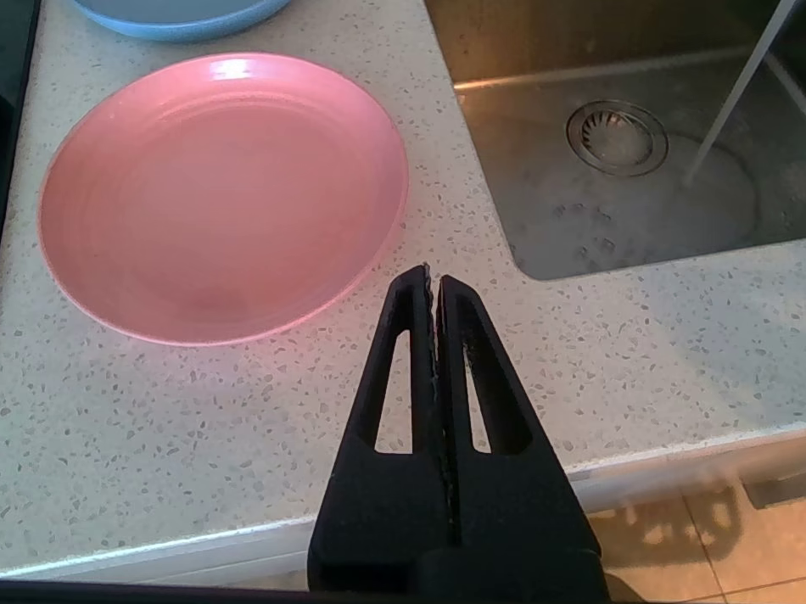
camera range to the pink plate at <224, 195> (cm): 34.3
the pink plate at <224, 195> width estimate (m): 0.206
